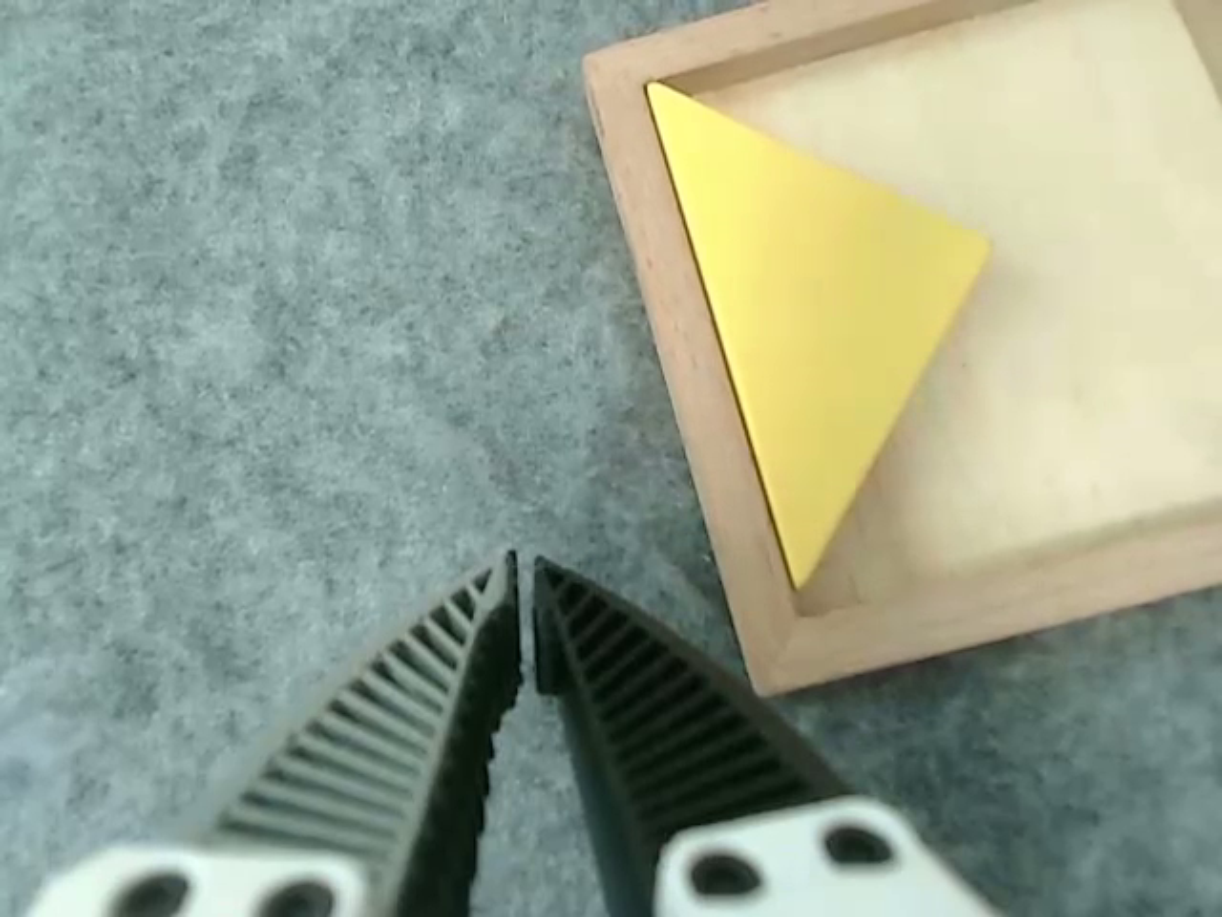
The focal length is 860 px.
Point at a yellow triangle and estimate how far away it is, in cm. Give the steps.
Location: (821, 325)
Edge pixels: (719, 337), (987, 258)
Size in the image = √((987 − 719)² + (337 − 258)²) = 279 px
True size ≈ 4.4 cm
Depth = focal length × true size ÷ size in the image = 860 × 4.4 ÷ 279 = 13.6 cm
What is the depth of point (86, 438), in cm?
15.3
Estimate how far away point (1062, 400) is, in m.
0.137
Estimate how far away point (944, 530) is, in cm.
13.4
